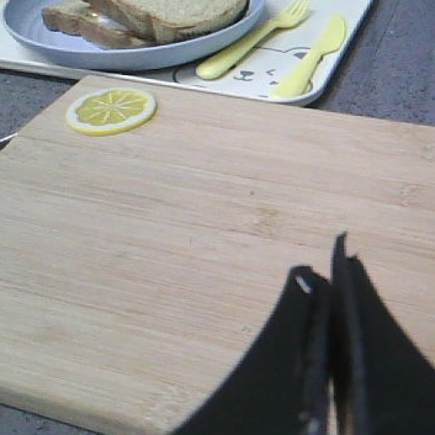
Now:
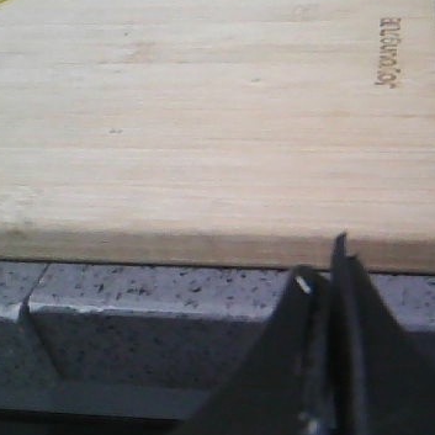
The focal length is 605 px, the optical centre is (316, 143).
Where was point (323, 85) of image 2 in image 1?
[427, 305]
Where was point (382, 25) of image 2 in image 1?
out of view
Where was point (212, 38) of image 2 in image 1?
[328, 215]
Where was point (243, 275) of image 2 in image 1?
out of view
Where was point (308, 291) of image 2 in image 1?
on the gripper
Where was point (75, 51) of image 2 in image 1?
[208, 208]
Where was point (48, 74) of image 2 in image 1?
[187, 237]
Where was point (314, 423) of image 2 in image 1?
on the gripper
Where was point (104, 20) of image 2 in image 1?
[232, 168]
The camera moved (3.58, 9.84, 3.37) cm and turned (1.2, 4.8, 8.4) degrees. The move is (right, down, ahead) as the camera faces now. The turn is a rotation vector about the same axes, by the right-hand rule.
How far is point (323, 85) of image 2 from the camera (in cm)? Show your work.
Match in image 1: (427, 305)
Lens distortion: small
Without the rotation = (427, 305) rotated by (-1.2, -4.8, -8.4) degrees = (399, 302)
Shift in y = 302 - 85 = 217 px
Pixels from centre = 302 - 143 = 159 px
Depth = (focal length * move down - pixels from centre * move ahead) / shift = (605 * 9.84 - 159 * 3.37) / 217 = (5953.2 - 535.83) / 217 = 5417.37 / 217 = 25.0 cm
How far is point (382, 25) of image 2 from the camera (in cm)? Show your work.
Match in image 1: out of view, so can't triangulate
Estimated depth ≈ 29.5 cm
